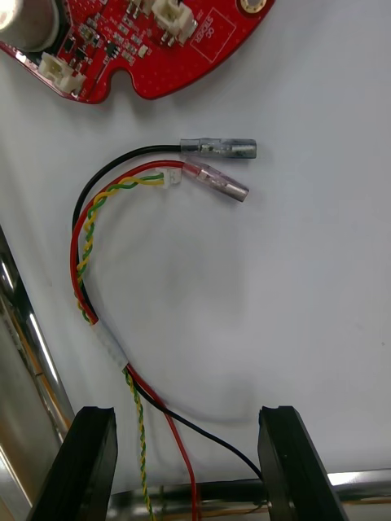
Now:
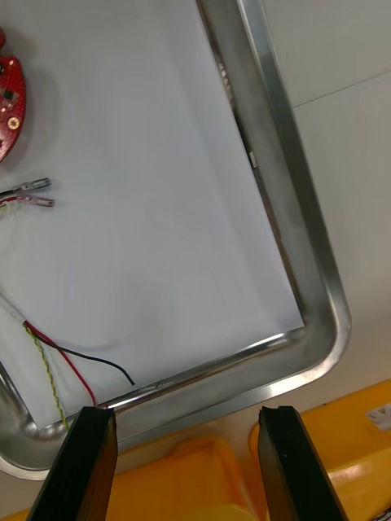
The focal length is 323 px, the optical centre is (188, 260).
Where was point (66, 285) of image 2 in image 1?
[212, 331]
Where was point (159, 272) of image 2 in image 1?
[369, 346]
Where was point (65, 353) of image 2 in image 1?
[173, 419]
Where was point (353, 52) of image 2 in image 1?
out of view
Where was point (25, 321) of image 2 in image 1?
[127, 366]
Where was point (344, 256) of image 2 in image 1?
out of view
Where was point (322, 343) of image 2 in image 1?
out of view
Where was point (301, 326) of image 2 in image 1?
out of view
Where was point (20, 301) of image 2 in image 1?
[128, 336]
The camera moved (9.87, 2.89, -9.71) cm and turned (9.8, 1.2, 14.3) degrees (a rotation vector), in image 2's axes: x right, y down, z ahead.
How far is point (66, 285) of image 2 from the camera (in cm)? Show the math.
In image 1: (212, 331)
Lens distortion: small
Corrected for the turn = (212, 331) rotated by (-9.8, -1.2, -14.3) degrees = (231, 383)
Parallax in x = 231 - 66 = 165 px
Pixels from centre = 231 - 188 = 43 px
Depth = (focal length * move right - pixels from centre * move ahead) / parallax = (323 * 9.87 - 43 * (-9.71)) / 165 = (3188.01 - (-417.53)) / 165 = 3605.54 / 165 = 21.9 cm
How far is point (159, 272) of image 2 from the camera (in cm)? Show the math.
In image 1: (369, 346)
Lens distortion: small
Corrected for the turn = (369, 346) rotated by (-9.8, -1.2, -14.3) degrees = (392, 357)
Parallax in x = 392 - 159 = 233 px
Pixels from centre = 392 - 188 = 204 px
Depth = (focal length * move right - pixels from centre * move ahead) / parallax = (323 * 9.87 - 204 * (-9.71)) / 233 = (3188.01 - (-1980.84)) / 233 = 5168.85 / 233 = 22.2 cm
